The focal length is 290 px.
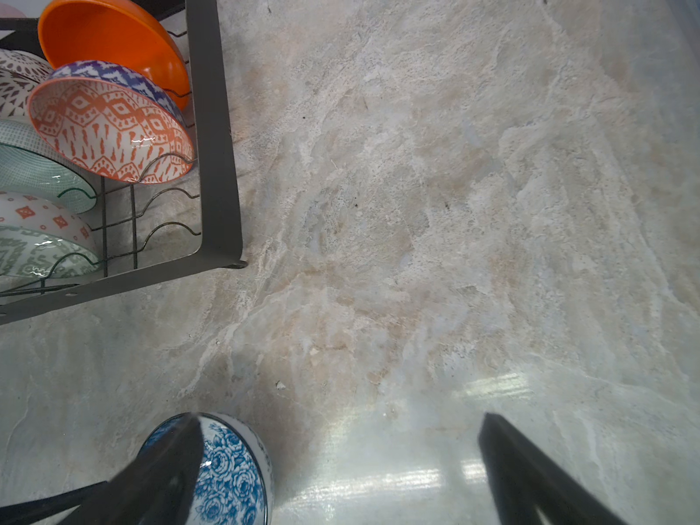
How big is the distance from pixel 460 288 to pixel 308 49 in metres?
0.27

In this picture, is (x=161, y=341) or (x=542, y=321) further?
(x=161, y=341)

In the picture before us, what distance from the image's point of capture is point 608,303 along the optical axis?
0.702ft

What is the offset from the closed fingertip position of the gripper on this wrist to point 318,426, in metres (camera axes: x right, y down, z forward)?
(-0.024, 0.080, 0.155)

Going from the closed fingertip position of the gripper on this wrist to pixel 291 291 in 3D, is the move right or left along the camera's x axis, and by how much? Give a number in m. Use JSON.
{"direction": "left", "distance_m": 0.051}

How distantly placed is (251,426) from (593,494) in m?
0.26

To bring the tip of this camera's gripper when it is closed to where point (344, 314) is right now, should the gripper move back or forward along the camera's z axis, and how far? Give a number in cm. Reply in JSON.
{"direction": "forward", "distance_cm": 16.2}

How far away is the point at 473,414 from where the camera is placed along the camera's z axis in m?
0.23

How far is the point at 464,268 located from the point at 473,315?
1.38 inches

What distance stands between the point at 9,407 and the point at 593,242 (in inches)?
24.21

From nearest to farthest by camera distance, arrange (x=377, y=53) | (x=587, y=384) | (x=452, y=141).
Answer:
(x=587, y=384), (x=452, y=141), (x=377, y=53)

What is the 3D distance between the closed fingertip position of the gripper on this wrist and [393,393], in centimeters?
15.8

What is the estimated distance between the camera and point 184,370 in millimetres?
286

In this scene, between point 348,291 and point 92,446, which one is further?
point 92,446

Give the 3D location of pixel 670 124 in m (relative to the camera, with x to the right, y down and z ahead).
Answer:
(0.231, -0.093, 0.219)

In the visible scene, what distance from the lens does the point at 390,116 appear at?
10.62 inches

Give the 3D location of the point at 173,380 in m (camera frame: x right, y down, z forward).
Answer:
(-0.175, 0.110, 0.287)

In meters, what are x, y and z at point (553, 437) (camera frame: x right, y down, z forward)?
(0.144, 0.116, 0.212)

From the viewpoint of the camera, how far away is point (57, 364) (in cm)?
32.4

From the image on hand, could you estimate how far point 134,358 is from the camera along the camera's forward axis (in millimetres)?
301

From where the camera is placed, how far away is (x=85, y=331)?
0.32 meters

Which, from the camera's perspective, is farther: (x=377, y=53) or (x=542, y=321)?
(x=377, y=53)

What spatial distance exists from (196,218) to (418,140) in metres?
0.23

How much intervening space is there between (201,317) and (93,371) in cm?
14.5

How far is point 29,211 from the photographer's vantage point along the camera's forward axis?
0.24 metres

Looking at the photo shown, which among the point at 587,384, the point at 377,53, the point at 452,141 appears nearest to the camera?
the point at 587,384

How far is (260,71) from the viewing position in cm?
30.9
